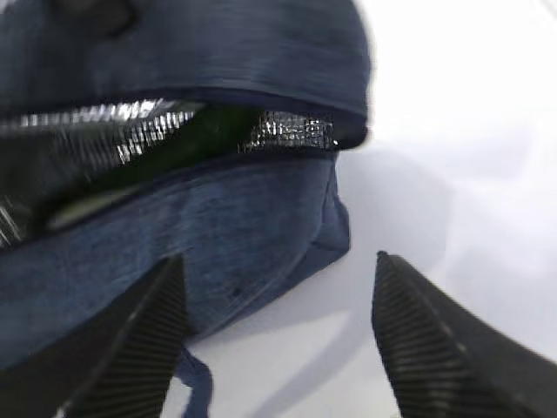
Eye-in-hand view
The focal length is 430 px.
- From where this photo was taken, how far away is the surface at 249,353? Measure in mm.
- Depth: 286 millimetres.
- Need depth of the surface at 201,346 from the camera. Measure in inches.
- Looks like 11.4 inches.
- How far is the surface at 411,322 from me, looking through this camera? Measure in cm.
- Approximately 9.2 centimetres.
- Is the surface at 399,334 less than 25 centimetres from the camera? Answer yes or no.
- yes
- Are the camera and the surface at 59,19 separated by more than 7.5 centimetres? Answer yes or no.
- yes
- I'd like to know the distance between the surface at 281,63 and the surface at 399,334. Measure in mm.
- approx 95 millimetres
